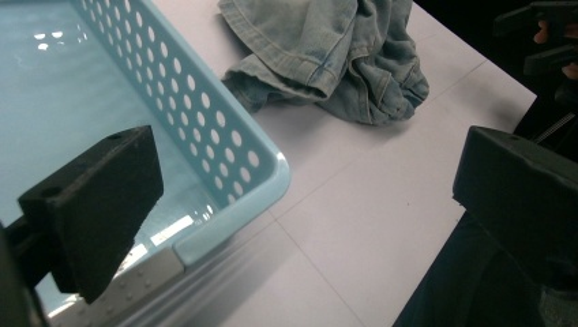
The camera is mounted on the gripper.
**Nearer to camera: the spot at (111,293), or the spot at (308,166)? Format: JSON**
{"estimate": "spot at (111,293)"}

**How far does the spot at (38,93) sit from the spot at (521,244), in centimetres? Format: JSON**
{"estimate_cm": 27.9}

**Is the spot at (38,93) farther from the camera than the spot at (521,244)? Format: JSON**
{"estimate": true}

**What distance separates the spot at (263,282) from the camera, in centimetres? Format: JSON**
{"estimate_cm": 19.0}

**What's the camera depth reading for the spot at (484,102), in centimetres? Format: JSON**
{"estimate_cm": 44.5}

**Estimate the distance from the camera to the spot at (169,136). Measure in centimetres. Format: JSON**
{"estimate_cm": 22.2}

